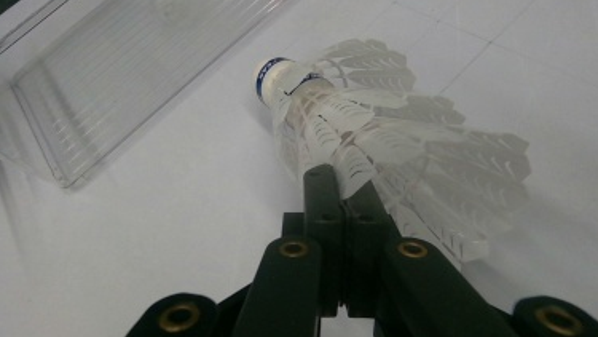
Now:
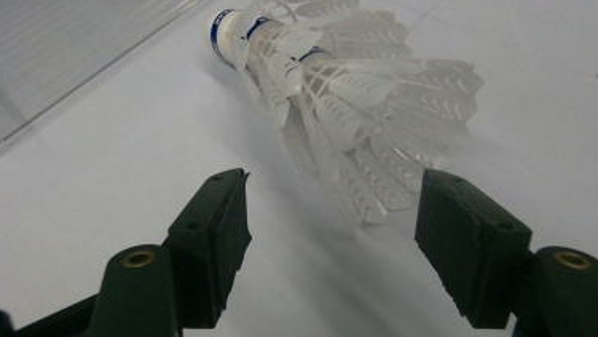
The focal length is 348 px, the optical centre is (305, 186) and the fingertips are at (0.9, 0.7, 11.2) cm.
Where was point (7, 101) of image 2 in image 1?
[86, 138]
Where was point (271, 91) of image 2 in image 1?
[304, 156]
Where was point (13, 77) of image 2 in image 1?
[91, 113]
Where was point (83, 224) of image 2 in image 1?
[142, 264]
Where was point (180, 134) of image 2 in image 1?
[225, 180]
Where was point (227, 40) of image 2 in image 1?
[272, 88]
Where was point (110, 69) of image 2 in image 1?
[169, 105]
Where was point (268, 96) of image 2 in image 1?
[300, 157]
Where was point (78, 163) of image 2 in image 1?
[140, 202]
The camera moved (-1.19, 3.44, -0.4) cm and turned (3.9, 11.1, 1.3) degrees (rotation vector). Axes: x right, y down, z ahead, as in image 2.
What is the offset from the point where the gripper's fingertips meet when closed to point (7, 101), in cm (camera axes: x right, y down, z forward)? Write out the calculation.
Match in image 1: (86, 138)
Lens distortion: small
With the camera's turn undone = (86, 138) rotated by (-3.9, -11.1, -1.3) degrees = (-22, 163)
Disparity in y = 163 - 101 = 62 px
Pixels from centre = 163 - 186 = -23 px
Depth = (focal length * move down - pixels from centre * move ahead) / disparity = (348 * 3.44 - (-23) * (-0.4)) / 62 = (1197.12 - 9.2) / 62 = 1187.92 / 62 = 19.2 cm
Right of the camera: about -16.7 cm
Down from the camera: about -4.8 cm
Offset = (right, down, depth) - fingertips = (-16.7, -4.8, 19.2) - (0.9, 0.7, 11.2) = (-17.6, -5.5, 8.0) cm
Between the fingers? no
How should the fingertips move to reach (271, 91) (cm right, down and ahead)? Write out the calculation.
Match in image 1: (304, 156)
Lens distortion: small
With the camera's turn undone = (304, 156) rotated by (-3.9, -11.1, -1.3) degrees = (235, 180)
Disparity in y = 180 - 91 = 89 px
Pixels from centre = 180 - 186 = -6 px
Depth = (focal length * move down - pixels from centre * move ahead) / disparity = (348 * 3.44 - (-6) * (-0.4)) / 89 = (1197.12 - 2.4) / 89 = 1194.72 / 89 = 13.4 cm
Right of the camera = (x - centre x) * depth / focal length = (271 - 305) * 13.4 / 348 = -1.3 cm
Down from the camera = (y - centre y) * depth / focal length = (91 - 186) * 13.4 / 348 = -3.7 cm
Offset = (right, down, depth) - fingertips = (-1.3, -3.7, 13.4) - (0.9, 0.7, 11.2) = (-2.2, -4.4, 2.2) cm
Between the fingers? no
